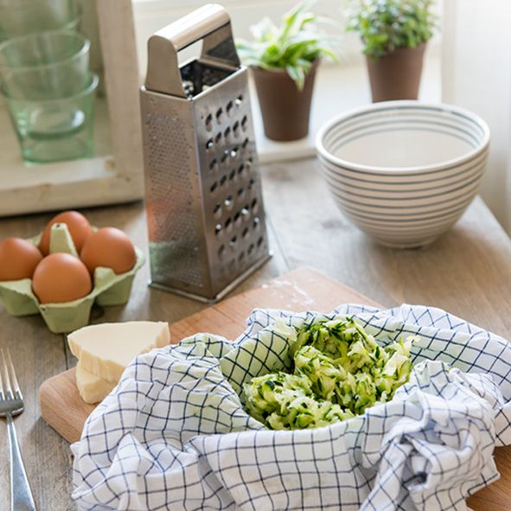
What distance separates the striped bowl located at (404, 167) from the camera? 132 cm
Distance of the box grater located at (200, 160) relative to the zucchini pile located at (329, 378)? 26 cm
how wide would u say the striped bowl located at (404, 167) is 14 cm
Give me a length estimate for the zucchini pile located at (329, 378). 12 cm
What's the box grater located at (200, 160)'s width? 9 cm
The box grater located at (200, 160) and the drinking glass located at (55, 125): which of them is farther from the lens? the drinking glass
